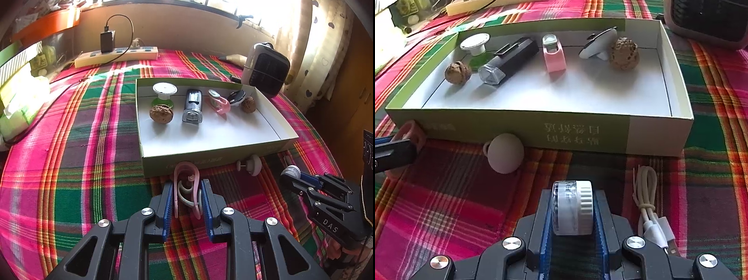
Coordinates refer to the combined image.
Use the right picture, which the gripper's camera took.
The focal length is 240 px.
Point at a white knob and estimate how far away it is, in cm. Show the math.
Position in the image: (504, 152)
Opposite edges: (496, 136), (515, 170)
Size in the image = √((515 - 496)² + (170 - 136)²) = 39 px
Physical size ≈ 2.5 cm
Depth = focal length × physical size / size in the image = 240 × 2.5 / 39 = 15.4 cm
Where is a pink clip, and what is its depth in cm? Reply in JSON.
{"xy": [411, 131], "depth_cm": 15.7}
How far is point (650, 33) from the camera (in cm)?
22.4
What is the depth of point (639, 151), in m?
0.148
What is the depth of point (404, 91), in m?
0.188
